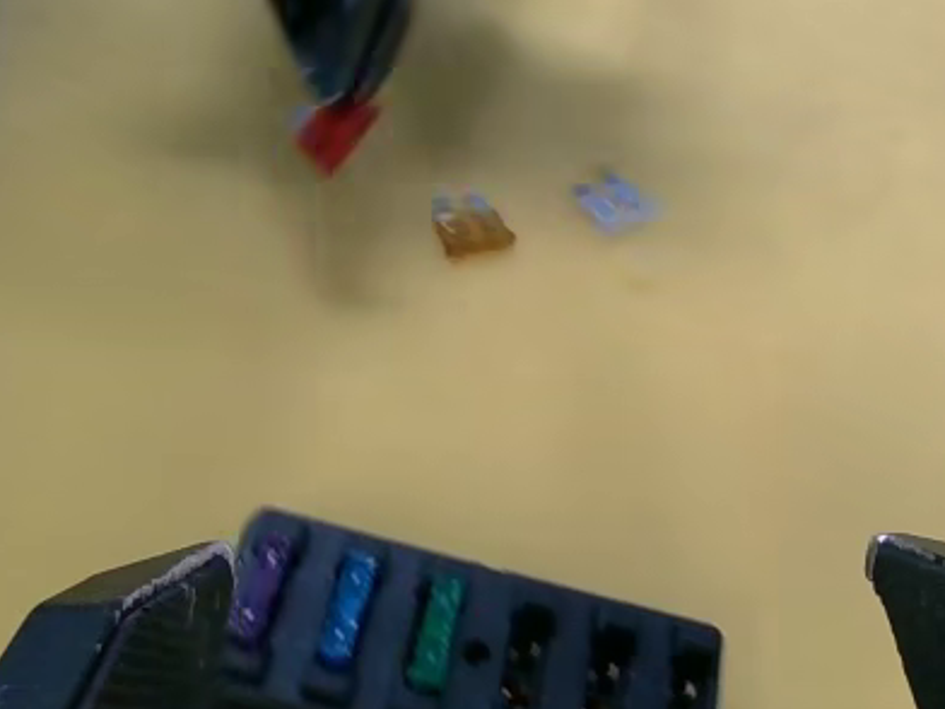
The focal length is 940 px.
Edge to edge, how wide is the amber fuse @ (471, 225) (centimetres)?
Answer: 1.8cm.
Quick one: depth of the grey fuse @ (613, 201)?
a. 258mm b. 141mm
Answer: a
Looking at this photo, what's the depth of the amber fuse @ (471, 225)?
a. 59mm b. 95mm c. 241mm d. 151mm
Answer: c
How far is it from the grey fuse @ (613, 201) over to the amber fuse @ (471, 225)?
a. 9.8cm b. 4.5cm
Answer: b
